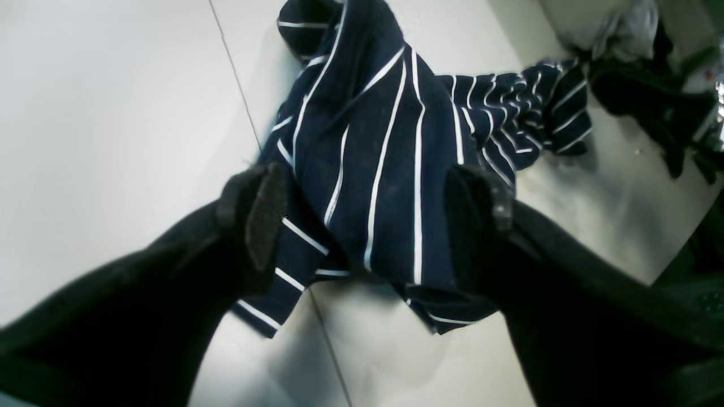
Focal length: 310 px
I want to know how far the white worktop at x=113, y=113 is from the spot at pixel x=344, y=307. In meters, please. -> ~0.207 meters
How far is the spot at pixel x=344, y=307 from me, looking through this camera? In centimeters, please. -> The spot at pixel x=344, y=307 sits about 22.3 centimeters away.
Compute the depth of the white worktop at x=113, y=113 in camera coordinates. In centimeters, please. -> It's roughly 20.5 centimeters from the lens.
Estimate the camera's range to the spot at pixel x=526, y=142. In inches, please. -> About 14.6 inches from the camera.
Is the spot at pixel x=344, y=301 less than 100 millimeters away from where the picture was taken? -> nope
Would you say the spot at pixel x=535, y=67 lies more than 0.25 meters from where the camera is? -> yep
